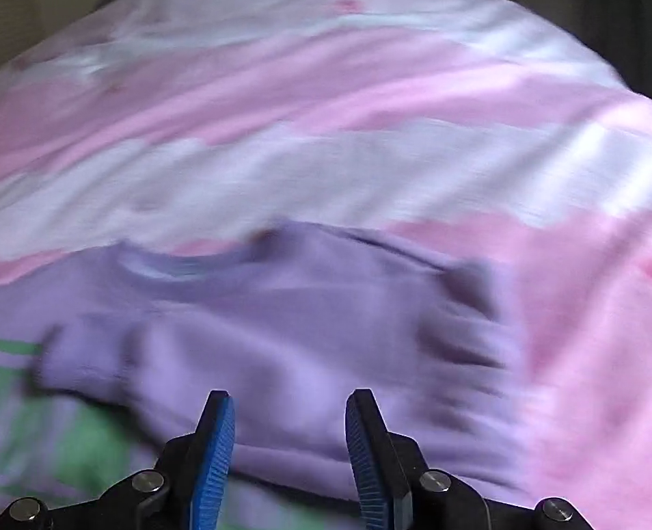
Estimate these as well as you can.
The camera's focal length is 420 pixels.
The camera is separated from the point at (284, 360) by 21.4 centimetres.
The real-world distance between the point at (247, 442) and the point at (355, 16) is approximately 59.6 centimetres.
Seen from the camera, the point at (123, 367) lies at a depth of 19.7 centimetres.
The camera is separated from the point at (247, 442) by 17.7 centimetres.
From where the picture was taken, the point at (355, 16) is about 55.3 centimetres away.
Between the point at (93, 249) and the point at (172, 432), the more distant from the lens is the point at (93, 249).
